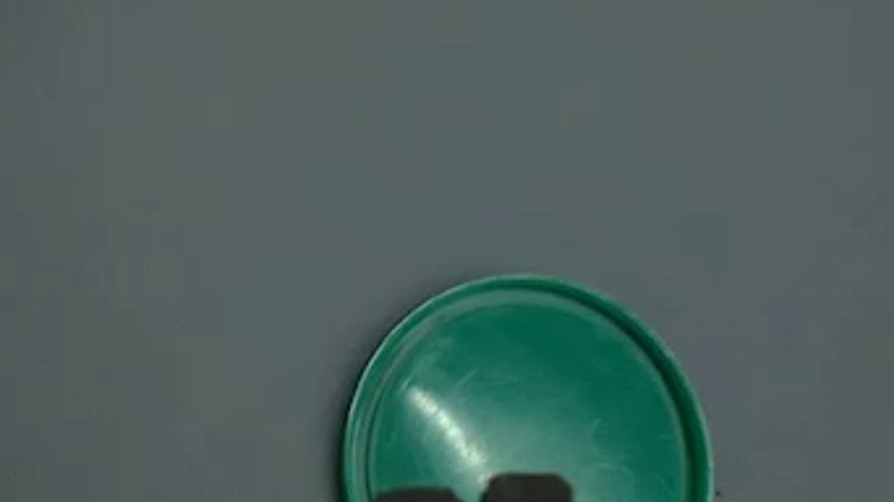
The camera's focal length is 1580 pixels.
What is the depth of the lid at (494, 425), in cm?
37.1
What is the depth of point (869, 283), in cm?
39.6
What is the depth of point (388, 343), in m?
0.360
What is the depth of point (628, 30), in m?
0.402
